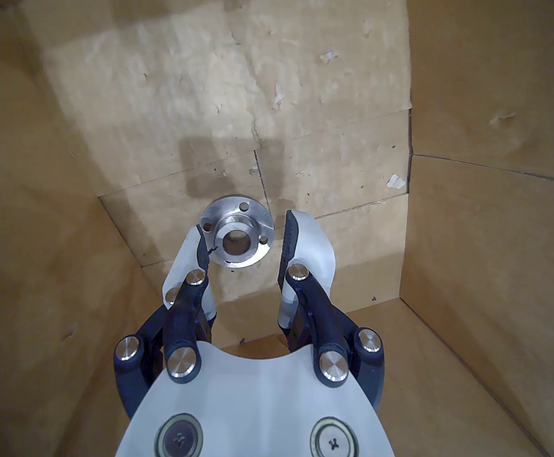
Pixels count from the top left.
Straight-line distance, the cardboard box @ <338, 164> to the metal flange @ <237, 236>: 88mm.
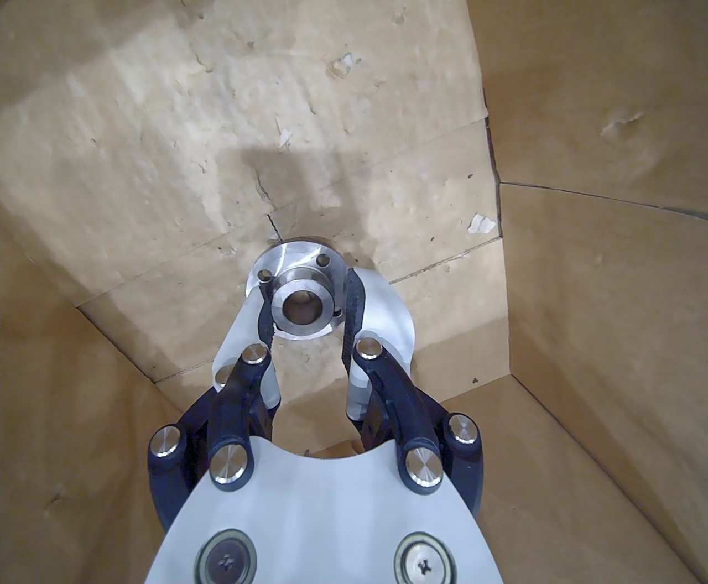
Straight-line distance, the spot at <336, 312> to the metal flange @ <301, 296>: 20mm.
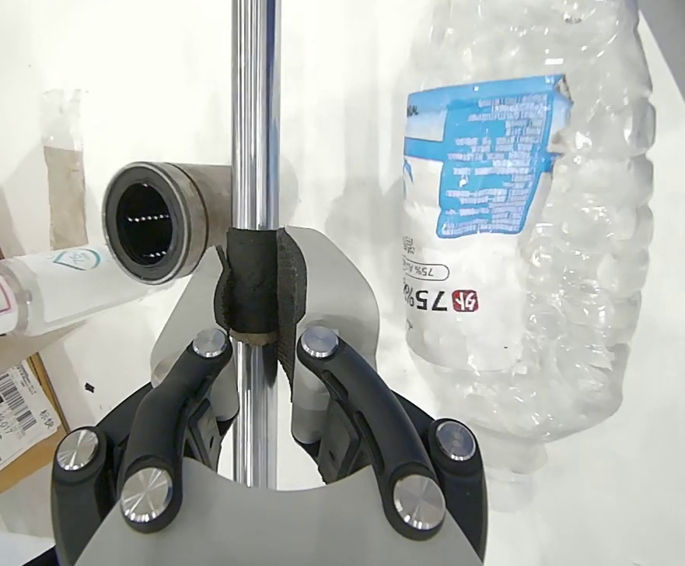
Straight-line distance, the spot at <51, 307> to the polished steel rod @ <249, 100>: 138mm.
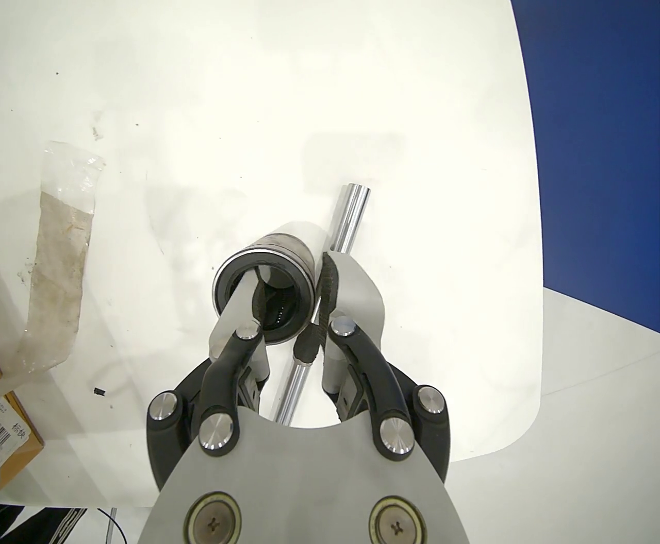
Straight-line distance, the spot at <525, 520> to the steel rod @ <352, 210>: 1881mm.
